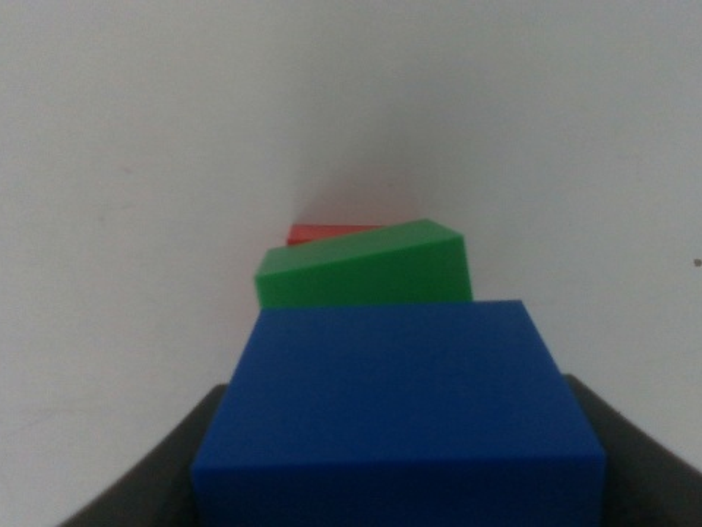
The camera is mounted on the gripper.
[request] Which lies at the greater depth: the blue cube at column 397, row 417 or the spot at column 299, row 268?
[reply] the spot at column 299, row 268
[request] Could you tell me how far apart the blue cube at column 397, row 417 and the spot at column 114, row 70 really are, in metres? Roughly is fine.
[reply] about 0.19 metres
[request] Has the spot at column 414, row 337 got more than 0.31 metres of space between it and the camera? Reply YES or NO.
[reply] NO
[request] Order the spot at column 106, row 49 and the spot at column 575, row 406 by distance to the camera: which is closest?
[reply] the spot at column 575, row 406
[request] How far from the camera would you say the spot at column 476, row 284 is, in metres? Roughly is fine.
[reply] about 0.25 metres
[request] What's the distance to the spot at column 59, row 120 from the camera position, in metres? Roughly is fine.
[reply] about 0.24 metres
